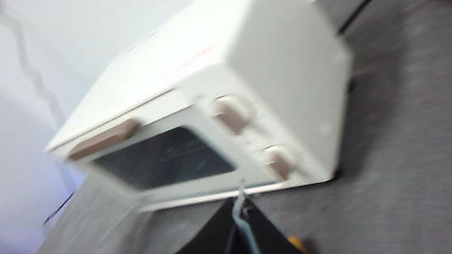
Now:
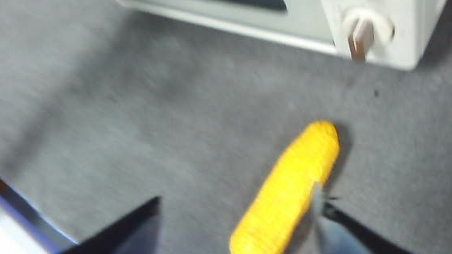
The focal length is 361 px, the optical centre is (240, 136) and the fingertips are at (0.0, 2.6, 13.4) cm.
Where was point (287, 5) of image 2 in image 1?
[237, 165]
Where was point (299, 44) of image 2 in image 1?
[258, 191]
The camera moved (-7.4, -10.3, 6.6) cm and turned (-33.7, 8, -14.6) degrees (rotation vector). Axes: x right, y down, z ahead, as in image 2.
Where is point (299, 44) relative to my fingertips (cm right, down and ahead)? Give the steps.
Match in image 1: (258, 191)
Lens distortion: small
With the camera's turn undone = (258, 191) rotated by (33.7, -8, 14.6) degrees = (220, -35)
Shift in x = 220 - 299 = -79 px
Pixels from centre = 220 - 240 = -20 px
Depth = (focal length · move right - pixels from centre · move ahead) / shift = (361 · (-7.4) - (-20) · 6.6) / (-79) = (-2671.4 - (-132)) / (-79) = -2539.4 / (-79) = 32.1 cm
Right of the camera = (x - centre x) · depth / focal length = (299 - 240) · 32.1 / 361 = 5.2 cm
Down from the camera = (y - centre y) · depth / focal length = (44 - 136) · 32.1 / 361 = -8.2 cm
From the fingertips = (right, down, depth) - fingertips = (5.2, -8.2, 32.1) - (0.0, 2.6, 13.4) = (5.2, -10.8, 18.7) cm
Between the fingers? no
